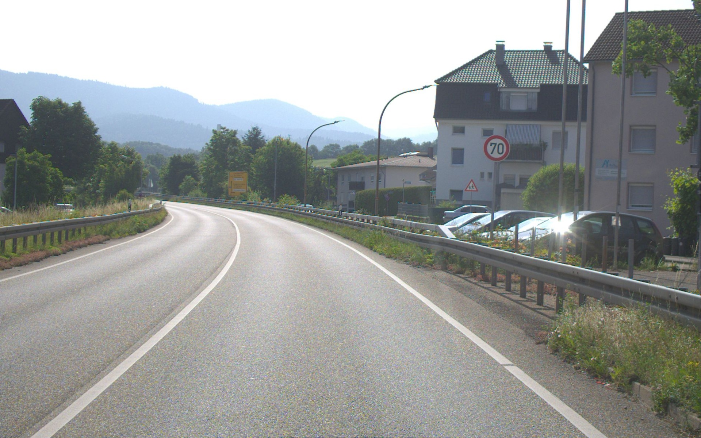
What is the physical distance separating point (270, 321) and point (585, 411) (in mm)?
6919

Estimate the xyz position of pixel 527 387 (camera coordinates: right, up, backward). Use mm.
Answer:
(1467, -1406, -10252)

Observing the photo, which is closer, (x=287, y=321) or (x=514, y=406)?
(x=514, y=406)

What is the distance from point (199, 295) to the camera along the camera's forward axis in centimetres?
1904

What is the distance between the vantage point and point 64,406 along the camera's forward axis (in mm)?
9061

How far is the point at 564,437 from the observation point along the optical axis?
26.6ft

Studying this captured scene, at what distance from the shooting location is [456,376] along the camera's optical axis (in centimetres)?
1081

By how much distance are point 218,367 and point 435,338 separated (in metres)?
3.37

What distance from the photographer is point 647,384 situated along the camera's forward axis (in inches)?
375

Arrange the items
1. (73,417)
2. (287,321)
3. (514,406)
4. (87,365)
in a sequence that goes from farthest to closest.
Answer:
(287,321) > (87,365) > (514,406) > (73,417)

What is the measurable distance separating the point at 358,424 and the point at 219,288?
1253 cm

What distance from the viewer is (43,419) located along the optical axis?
28.0 ft

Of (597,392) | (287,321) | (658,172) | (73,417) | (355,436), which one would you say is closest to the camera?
(355,436)

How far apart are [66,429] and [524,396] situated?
141 inches

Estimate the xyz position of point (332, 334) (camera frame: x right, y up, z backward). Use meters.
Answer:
(-0.18, -1.34, -14.05)

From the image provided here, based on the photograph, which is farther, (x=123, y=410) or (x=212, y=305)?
(x=212, y=305)

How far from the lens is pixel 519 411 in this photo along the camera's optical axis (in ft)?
29.7

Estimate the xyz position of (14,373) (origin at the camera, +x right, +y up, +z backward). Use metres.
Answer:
(-2.92, -1.38, -10.93)

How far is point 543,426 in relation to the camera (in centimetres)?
840

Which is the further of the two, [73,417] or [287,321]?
[287,321]

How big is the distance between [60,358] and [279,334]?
290cm

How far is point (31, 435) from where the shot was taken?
799cm

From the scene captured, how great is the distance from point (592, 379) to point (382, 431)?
3061mm
